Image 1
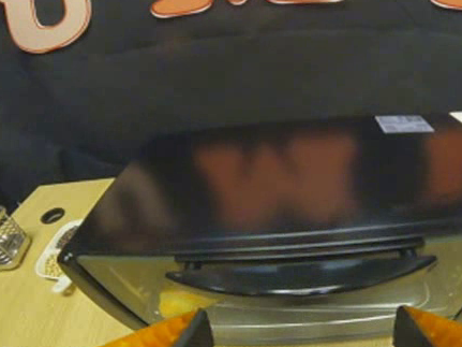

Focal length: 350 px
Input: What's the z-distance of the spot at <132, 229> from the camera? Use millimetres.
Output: Approx. 257 millimetres
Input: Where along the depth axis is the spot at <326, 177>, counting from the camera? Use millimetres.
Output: Approx. 277 millimetres
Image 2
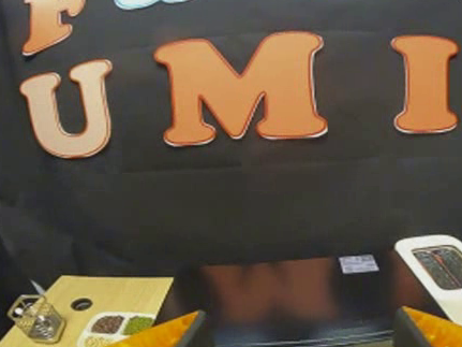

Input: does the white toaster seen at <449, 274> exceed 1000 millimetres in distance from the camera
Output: No
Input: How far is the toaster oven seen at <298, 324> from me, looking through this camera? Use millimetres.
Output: Approx. 388 millimetres
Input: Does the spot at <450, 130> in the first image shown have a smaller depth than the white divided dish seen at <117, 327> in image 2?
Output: Yes
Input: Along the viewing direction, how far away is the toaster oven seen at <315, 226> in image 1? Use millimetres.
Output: Approx. 223 millimetres
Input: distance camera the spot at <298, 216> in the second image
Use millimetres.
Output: Approx. 840 millimetres
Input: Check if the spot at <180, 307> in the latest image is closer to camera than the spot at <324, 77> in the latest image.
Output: Yes
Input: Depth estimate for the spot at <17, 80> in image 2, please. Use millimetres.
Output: Approx. 854 millimetres
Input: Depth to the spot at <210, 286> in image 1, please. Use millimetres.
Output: Approx. 212 millimetres
